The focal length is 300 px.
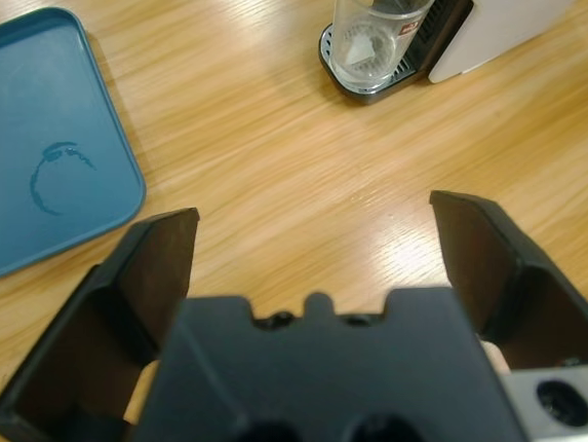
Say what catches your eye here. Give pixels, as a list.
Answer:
- glass (382, 22)

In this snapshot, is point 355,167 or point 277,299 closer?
point 277,299

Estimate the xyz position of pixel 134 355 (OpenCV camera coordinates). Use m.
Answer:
(-0.043, 0.037, 0.084)

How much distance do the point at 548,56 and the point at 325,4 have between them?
10.20 inches

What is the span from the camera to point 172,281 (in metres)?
0.101

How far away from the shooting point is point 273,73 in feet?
1.041

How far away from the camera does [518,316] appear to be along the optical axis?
2.94 inches

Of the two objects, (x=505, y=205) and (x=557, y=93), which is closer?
(x=505, y=205)

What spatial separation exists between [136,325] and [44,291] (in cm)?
25.8

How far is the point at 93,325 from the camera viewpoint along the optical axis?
72 millimetres

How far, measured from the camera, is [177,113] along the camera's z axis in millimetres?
305

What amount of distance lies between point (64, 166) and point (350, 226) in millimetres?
270

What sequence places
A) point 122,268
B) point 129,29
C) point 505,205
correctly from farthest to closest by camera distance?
point 129,29 > point 505,205 > point 122,268

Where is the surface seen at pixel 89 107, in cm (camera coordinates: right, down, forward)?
(-19.3, -10.7, 30.1)

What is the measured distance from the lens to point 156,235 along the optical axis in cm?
9.4

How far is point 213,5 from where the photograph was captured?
0.330 meters

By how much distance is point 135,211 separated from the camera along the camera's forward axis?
0.914 feet

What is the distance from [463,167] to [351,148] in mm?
116
